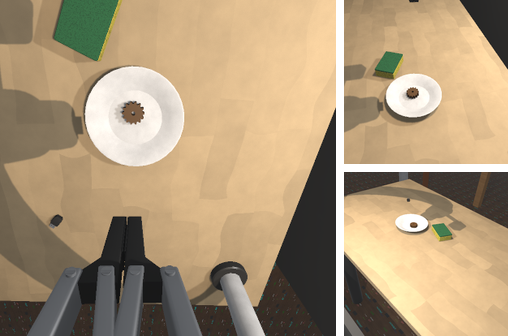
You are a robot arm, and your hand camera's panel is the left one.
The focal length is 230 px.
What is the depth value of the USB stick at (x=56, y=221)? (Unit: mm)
477 millimeters
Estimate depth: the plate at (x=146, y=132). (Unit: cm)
42.2 centimeters
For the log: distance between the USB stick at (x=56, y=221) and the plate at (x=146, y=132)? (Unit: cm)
28.2 centimeters
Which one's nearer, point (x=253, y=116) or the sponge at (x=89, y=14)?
the sponge at (x=89, y=14)
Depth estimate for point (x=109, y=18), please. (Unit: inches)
12.6 inches
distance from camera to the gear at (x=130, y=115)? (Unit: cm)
39.3 centimeters
